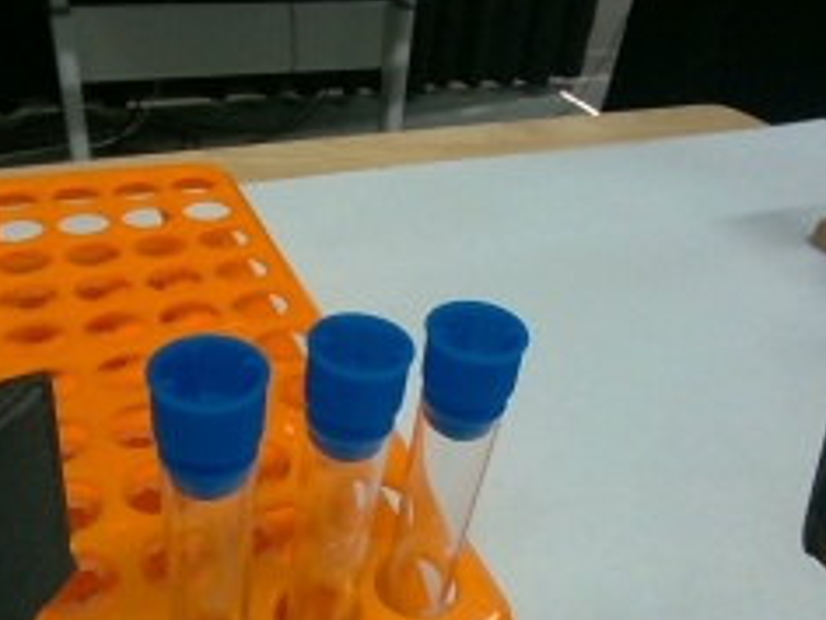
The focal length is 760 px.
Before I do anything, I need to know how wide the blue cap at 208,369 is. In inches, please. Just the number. 0.6
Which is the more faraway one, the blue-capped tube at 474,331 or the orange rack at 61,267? orange rack
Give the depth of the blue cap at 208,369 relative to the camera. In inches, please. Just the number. 4.1
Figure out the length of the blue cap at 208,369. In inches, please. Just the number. 0.9
